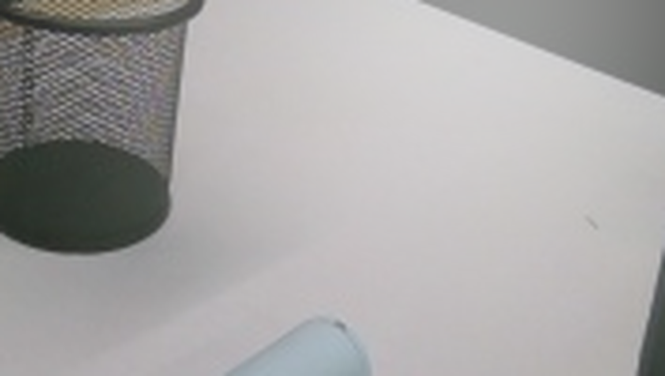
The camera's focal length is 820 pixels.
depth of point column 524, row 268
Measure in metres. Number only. 0.377
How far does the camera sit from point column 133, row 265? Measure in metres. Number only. 0.320
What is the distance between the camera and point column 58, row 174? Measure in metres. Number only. 0.299
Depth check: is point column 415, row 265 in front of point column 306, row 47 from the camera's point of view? Yep.
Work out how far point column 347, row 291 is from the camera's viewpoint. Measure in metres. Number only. 0.336
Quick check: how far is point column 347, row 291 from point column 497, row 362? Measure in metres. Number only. 0.063
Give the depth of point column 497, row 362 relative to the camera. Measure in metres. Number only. 0.317
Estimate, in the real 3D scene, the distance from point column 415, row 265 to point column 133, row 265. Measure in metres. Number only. 0.122
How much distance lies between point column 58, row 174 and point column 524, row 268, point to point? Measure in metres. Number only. 0.206
